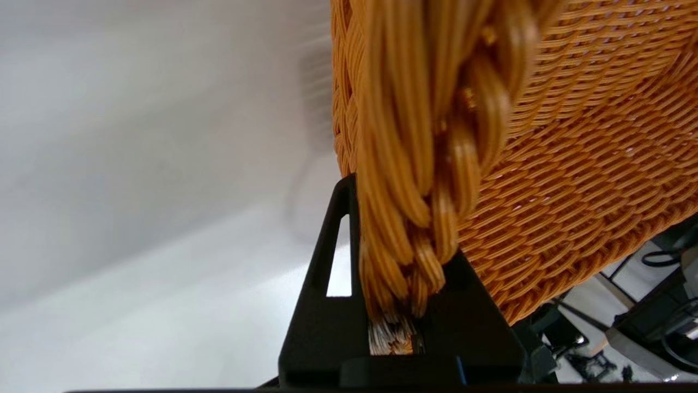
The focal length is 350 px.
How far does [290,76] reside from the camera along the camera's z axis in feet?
0.47

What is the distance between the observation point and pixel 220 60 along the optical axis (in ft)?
0.42

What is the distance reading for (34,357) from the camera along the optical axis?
0.18 m

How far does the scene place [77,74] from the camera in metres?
0.11

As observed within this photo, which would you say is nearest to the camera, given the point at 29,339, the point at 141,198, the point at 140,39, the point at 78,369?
the point at 140,39

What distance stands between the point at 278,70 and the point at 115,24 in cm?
5.4

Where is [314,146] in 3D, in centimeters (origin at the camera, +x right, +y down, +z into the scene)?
(-1.9, -2.7, 17.2)

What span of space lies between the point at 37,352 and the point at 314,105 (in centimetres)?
18.6

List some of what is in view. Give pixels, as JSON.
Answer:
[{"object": "orange-tan basket", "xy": [414, 163]}]

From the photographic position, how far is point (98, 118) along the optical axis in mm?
121

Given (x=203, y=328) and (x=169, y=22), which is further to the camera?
(x=203, y=328)

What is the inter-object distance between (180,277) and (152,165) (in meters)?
0.07

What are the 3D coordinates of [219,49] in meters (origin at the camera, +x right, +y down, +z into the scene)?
(-0.048, -0.054, 0.125)

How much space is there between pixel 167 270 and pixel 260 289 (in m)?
0.06

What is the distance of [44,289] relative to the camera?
154mm

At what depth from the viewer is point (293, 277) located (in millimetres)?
234

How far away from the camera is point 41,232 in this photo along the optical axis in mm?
137

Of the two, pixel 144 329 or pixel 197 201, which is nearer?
pixel 197 201
